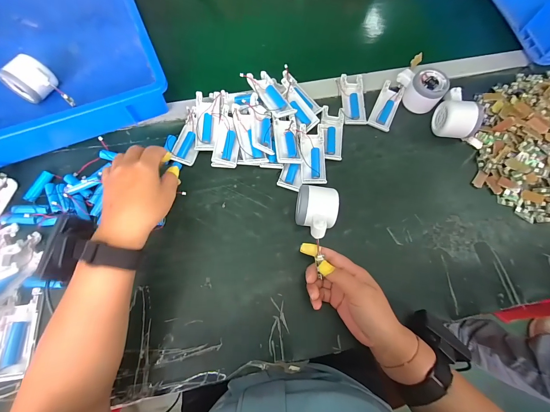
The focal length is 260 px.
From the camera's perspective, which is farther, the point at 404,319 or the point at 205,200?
the point at 205,200

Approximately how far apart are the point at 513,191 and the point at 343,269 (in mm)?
333

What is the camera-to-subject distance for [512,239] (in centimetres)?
41.3

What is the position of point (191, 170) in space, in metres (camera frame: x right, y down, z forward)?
(-0.136, -0.058, 0.430)

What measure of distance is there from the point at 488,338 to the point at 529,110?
0.722 meters

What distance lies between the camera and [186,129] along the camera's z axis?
1.461ft

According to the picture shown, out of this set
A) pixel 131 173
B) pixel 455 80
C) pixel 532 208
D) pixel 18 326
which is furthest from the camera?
pixel 455 80

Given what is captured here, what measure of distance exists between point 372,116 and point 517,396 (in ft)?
4.882

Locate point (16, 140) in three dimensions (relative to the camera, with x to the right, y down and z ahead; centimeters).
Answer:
(-40.2, -10.2, 41.1)

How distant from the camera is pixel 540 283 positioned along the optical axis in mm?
392

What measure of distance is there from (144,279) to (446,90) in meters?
0.559

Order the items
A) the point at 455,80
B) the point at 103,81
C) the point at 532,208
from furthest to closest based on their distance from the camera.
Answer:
the point at 455,80 → the point at 103,81 → the point at 532,208

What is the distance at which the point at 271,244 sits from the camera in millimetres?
398

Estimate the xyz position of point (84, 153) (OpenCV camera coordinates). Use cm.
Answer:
(-31.1, -8.6, 43.1)

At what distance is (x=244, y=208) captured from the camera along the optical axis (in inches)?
16.36

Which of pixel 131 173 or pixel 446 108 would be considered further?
pixel 446 108

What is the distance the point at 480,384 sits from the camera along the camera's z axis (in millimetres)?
1296

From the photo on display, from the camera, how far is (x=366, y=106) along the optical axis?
1.602 ft

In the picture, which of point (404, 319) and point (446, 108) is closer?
point (404, 319)

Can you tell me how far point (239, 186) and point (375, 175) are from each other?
0.226 meters

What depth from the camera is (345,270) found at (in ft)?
1.111

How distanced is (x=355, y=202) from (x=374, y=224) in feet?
0.152

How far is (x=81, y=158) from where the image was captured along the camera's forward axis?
428 mm
